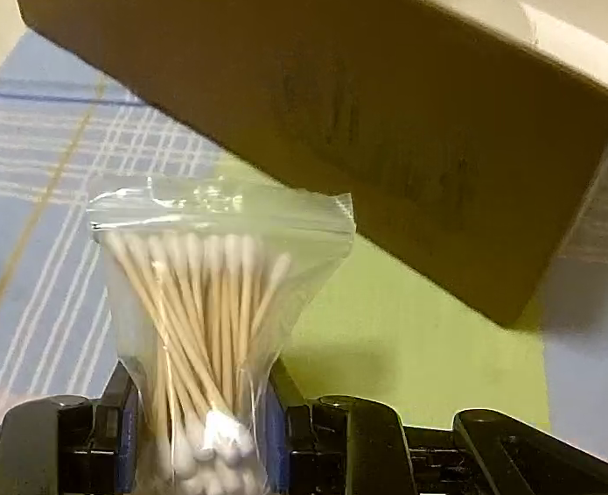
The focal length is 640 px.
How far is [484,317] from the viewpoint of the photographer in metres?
0.256

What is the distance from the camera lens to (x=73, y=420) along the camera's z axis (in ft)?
0.304

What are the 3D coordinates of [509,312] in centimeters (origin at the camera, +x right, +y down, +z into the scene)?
(8.0, 2.5, 24.5)

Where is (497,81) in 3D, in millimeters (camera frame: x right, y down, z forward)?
(58, -48, 184)

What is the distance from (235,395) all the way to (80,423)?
0.038 meters

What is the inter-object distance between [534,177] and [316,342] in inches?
3.96

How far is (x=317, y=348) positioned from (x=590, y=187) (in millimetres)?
115

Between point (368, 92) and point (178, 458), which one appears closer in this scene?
point (178, 458)

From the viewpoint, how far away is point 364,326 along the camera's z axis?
25.1 centimetres

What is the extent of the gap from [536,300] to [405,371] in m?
0.068

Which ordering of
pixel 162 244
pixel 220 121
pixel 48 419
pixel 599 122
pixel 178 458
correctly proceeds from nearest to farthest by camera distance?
1. pixel 48 419
2. pixel 178 458
3. pixel 162 244
4. pixel 599 122
5. pixel 220 121

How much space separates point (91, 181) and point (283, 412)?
0.216 metres

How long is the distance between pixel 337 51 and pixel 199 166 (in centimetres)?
10.7

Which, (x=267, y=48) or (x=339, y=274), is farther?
(x=339, y=274)

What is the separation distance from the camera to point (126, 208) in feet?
0.483

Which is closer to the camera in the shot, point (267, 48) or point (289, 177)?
point (267, 48)

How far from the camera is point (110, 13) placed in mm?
298

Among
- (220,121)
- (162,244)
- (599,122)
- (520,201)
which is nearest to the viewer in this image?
(162,244)

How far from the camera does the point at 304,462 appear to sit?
97 millimetres

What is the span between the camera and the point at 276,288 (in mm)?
141

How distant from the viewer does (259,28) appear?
0.236 m

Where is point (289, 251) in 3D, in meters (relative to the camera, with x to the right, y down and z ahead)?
(-0.003, 0.001, 0.148)

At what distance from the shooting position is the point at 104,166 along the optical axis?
299 mm
